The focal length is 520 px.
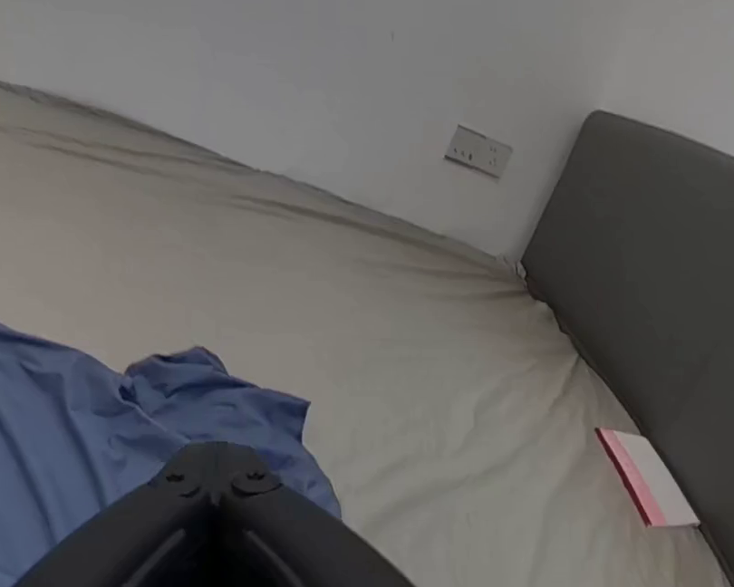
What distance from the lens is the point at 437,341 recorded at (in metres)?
0.861

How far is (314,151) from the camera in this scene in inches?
51.14

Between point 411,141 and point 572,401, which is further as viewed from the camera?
point 411,141

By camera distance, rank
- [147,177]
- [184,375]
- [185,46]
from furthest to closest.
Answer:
[185,46] > [147,177] > [184,375]

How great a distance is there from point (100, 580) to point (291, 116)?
1295mm

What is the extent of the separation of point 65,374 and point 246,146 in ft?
3.158

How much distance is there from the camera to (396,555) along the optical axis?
0.446 metres

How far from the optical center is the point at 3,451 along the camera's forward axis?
0.332 m

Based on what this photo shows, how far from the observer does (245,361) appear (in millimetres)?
594

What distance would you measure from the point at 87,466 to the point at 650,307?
0.999 metres

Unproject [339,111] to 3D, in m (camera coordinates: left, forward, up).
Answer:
(0.058, 1.260, 0.460)

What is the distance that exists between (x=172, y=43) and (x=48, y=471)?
1117mm

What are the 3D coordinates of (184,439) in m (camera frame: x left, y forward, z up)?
(0.153, 0.420, -0.132)

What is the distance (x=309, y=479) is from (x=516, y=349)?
0.619m

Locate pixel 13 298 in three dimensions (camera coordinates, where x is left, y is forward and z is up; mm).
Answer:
(392, 481, -15)

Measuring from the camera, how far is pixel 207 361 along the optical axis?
512 millimetres

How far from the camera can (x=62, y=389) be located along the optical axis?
1.347 feet

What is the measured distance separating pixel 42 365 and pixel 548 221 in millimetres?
1293

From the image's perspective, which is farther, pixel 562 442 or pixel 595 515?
pixel 562 442

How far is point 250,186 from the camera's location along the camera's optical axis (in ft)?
3.736

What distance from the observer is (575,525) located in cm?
59.1

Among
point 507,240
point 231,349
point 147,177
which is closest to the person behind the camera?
point 231,349
